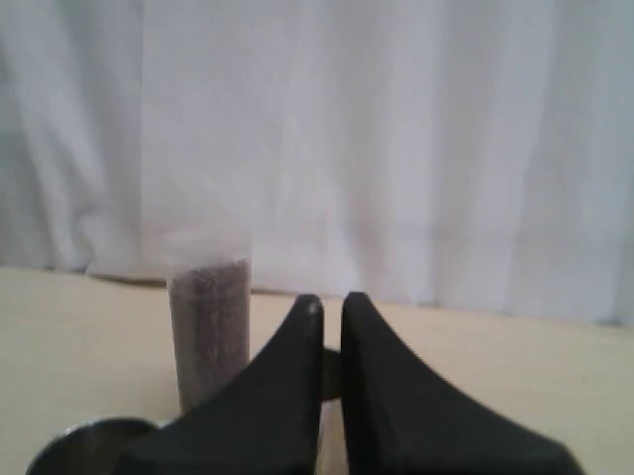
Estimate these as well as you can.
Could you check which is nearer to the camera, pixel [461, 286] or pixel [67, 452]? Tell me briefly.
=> It's pixel [67, 452].
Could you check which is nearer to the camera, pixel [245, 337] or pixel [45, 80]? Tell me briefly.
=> It's pixel [245, 337].
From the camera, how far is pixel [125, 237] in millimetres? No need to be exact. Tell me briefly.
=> It's about 781mm away.
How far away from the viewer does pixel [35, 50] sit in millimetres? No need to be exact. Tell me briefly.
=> That's 719mm.
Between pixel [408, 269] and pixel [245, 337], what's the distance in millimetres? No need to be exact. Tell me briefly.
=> Straight line: 313mm.
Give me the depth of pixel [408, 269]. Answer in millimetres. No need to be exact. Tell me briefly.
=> Pixel [408, 269] sits about 715mm away.
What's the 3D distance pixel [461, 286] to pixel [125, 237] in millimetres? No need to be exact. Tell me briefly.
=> It's about 523mm.
